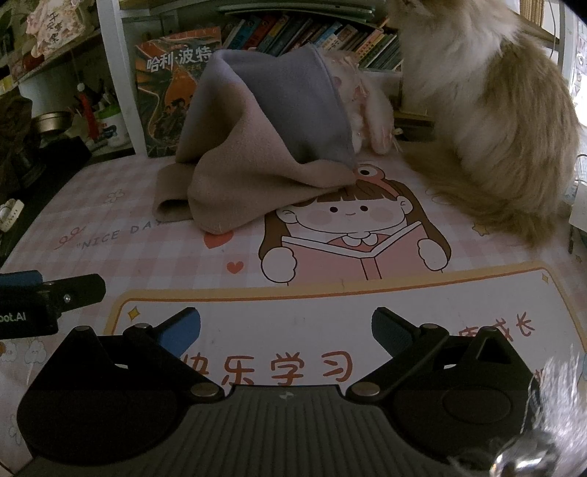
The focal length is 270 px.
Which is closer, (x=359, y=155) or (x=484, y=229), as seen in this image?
(x=484, y=229)

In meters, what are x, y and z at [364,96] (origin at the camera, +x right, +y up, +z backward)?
(0.115, 0.214, -0.340)

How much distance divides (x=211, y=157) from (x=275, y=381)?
0.215 m

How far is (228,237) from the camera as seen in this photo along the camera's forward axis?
0.287 metres

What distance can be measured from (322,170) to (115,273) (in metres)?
0.258

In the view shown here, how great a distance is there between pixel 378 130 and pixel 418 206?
134 millimetres

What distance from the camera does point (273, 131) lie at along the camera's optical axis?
24.8 centimetres

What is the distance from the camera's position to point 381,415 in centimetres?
4.6

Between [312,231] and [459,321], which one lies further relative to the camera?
[312,231]

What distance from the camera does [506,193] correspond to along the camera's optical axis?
25.0 cm

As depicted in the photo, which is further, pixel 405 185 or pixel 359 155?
pixel 359 155

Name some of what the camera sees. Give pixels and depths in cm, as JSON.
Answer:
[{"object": "pale plush toy", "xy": [366, 114], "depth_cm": 35.5}, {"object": "garment", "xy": [257, 139], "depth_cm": 24.1}]

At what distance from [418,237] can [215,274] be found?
213mm

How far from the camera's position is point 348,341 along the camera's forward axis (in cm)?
19.7

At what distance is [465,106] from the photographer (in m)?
0.247

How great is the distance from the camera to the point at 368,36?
39.0 cm

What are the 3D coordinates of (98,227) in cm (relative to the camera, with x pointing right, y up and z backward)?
(-26.1, 2.5, -32.1)

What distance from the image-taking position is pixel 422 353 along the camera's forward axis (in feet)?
0.228
